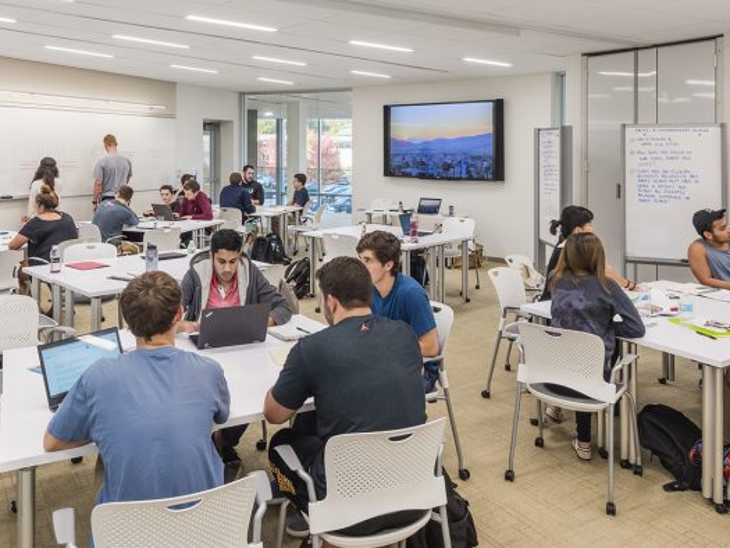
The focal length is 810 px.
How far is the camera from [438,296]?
885cm

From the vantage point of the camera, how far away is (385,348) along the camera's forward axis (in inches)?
106

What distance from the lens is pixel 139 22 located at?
24.8 feet

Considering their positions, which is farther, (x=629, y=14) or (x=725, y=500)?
(x=629, y=14)

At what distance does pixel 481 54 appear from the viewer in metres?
9.59

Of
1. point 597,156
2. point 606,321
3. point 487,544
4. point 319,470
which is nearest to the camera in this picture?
point 319,470

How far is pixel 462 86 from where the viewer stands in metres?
12.4

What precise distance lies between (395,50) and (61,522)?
7.79 metres

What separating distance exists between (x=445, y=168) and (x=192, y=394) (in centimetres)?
1075

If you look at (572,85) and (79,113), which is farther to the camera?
(79,113)

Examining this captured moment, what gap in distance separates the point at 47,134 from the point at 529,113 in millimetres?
6800

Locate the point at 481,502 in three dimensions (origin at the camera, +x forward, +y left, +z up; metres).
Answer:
(3.81, -0.54, -1.07)

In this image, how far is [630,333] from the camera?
13.3 feet

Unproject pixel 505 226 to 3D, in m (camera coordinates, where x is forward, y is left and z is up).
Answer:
(12.12, -2.08, 0.71)

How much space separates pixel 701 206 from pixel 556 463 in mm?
4198

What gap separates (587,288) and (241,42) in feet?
19.0

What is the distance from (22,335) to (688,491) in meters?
3.45

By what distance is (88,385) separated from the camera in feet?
7.49

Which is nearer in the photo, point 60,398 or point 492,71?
point 60,398

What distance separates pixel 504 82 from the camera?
11.8 meters

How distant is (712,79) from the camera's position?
7.74 meters

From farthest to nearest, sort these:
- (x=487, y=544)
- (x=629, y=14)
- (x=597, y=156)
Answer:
1. (x=597, y=156)
2. (x=629, y=14)
3. (x=487, y=544)

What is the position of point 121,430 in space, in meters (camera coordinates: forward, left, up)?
(2.20, 0.66, -0.43)
